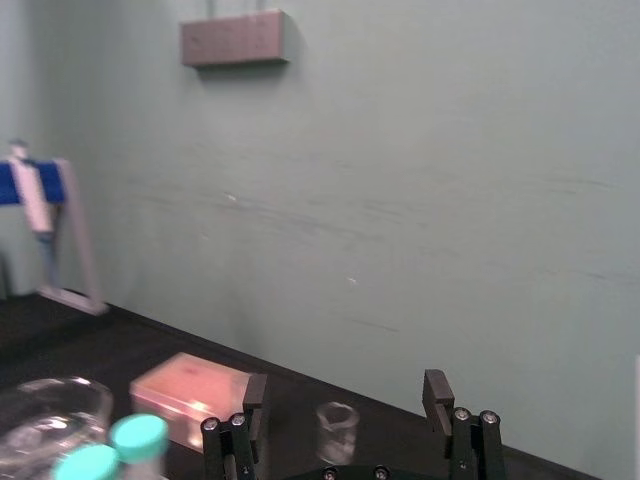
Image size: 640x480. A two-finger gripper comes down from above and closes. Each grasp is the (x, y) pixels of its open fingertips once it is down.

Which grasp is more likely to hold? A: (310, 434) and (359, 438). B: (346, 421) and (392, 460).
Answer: A

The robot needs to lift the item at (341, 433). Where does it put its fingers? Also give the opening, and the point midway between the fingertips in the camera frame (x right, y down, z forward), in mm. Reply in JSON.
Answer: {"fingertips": [[306, 434], [363, 441]], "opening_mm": 63, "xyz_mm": [12, 210, 429]}

